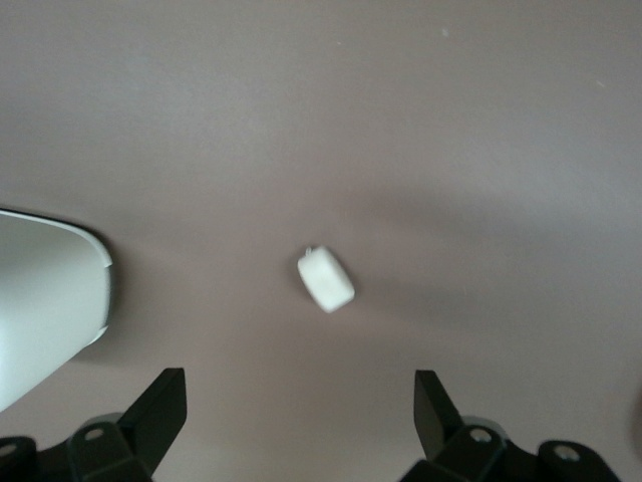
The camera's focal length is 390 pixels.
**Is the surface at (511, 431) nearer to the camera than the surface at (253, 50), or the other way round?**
the surface at (253, 50)

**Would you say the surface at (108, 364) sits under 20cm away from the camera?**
no

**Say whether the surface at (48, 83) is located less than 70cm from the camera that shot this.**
yes

